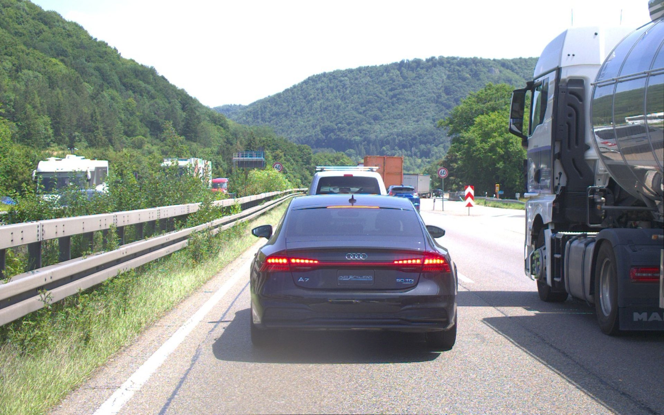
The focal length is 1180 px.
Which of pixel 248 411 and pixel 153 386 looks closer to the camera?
pixel 248 411

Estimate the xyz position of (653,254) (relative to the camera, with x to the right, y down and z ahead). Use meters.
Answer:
(3.06, 0.48, 11.20)

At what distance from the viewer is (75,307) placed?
40.4 feet

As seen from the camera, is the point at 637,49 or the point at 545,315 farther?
the point at 545,315

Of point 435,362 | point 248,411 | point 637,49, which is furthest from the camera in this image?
point 637,49

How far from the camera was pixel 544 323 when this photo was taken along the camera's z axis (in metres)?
13.4

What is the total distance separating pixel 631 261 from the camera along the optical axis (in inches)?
449

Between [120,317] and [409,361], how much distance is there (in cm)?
309

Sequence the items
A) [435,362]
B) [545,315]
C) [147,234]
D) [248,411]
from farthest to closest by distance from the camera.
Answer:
1. [147,234]
2. [545,315]
3. [435,362]
4. [248,411]

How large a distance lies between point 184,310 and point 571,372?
5902 mm

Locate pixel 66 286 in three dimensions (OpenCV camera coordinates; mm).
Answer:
(-2457, 771, 11076)

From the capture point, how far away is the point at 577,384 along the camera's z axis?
926 centimetres

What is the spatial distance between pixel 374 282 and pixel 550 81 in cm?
718

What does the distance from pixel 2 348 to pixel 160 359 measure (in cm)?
173

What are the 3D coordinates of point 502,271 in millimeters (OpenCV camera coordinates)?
(3136, 1227, 21518)

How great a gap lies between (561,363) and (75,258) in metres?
5.59

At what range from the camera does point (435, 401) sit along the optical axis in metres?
8.43

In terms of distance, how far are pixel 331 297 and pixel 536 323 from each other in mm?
4484

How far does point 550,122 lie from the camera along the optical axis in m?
16.2

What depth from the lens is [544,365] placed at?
10223 millimetres

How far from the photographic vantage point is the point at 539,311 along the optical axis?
14.7 metres

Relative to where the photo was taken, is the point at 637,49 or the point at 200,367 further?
the point at 637,49

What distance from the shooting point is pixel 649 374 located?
9.77 metres
